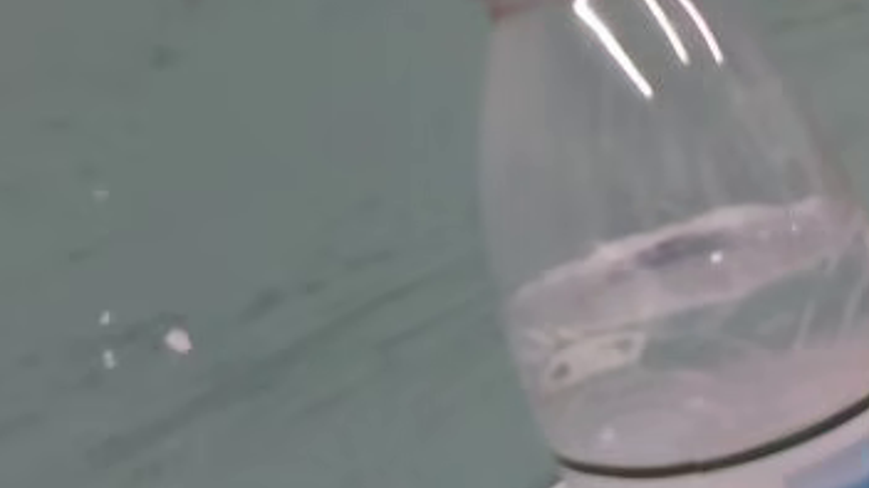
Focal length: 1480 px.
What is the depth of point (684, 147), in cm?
24.0
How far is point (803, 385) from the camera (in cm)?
23.3
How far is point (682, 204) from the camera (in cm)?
23.9
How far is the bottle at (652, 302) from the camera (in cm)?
24.0
